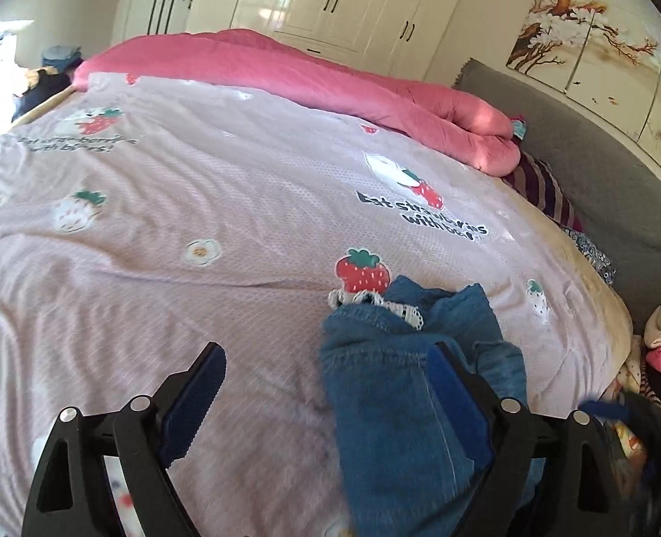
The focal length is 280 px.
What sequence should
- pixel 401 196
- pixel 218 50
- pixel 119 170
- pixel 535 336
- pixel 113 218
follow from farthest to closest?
pixel 218 50 > pixel 401 196 > pixel 535 336 > pixel 119 170 > pixel 113 218

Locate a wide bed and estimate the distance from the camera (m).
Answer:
(242, 237), 0.251 m

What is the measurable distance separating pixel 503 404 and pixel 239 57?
793mm

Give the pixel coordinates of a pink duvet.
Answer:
(324, 90)

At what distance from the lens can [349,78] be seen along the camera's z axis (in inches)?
24.38

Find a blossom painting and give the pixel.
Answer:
(590, 44)

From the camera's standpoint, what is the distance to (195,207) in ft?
0.83

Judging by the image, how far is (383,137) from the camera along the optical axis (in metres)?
0.59

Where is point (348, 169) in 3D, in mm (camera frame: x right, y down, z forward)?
(28, -151, 414)

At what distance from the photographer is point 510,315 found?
0.976 feet

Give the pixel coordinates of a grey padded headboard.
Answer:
[600, 164]

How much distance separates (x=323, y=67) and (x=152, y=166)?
1.843 ft

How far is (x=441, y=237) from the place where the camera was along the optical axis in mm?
374

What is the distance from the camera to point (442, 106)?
94.1 centimetres

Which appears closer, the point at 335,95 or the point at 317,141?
the point at 317,141

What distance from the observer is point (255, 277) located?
0.729ft

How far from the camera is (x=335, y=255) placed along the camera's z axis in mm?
277

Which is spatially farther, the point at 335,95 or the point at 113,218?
the point at 335,95

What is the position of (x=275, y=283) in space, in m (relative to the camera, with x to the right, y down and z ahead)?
(-0.044, 0.012, 0.226)

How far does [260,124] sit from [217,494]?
0.50 metres

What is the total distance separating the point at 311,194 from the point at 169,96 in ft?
1.34
